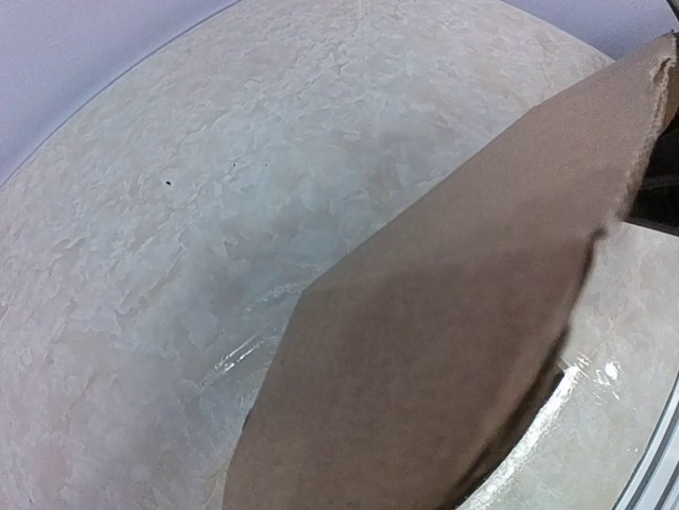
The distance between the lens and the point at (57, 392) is 238 millimeters.
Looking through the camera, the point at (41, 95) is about 363 millimeters away.
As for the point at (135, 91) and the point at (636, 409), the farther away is the point at (135, 91).
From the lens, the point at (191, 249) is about 288 millimeters away.
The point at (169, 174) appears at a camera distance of 325 millimeters.
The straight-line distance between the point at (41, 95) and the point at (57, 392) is 394 millimeters.
